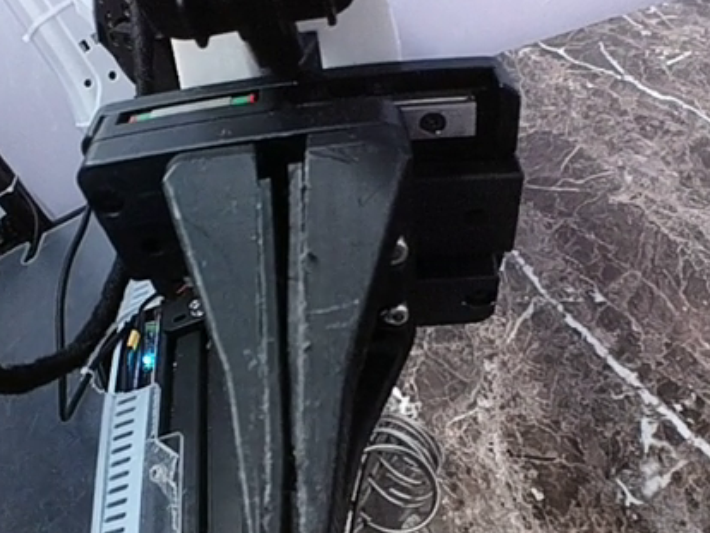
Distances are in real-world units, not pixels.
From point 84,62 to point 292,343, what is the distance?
34.3 cm

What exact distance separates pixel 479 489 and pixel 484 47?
545 mm

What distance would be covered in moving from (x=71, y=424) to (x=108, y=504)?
3.76 inches

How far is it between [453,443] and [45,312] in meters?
0.431

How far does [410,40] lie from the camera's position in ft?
2.111

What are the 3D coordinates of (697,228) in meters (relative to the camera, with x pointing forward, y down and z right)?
(0.353, -0.029, 0.231)

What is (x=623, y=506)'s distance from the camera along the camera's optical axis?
0.246 m

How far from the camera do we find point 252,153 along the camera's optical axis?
0.110 m

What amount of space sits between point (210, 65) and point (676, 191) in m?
0.368

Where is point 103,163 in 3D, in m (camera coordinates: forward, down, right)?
(0.114, -0.022, -0.052)

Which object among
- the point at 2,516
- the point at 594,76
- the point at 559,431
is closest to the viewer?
the point at 559,431

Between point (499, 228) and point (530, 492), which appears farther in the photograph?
point (530, 492)

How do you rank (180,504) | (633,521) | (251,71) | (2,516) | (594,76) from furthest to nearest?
(594,76) > (2,516) > (180,504) > (633,521) > (251,71)

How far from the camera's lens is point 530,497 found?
26.5 centimetres

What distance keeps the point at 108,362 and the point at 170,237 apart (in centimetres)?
35.6

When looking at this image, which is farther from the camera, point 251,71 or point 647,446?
point 647,446

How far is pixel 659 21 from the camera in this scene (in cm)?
57.3

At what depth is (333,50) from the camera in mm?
126

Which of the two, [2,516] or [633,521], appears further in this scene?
[2,516]

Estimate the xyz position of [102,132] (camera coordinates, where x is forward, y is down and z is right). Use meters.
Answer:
(0.122, -0.031, -0.056)

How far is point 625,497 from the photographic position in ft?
0.816

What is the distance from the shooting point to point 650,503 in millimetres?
242

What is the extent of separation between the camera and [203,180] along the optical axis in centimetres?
10.8
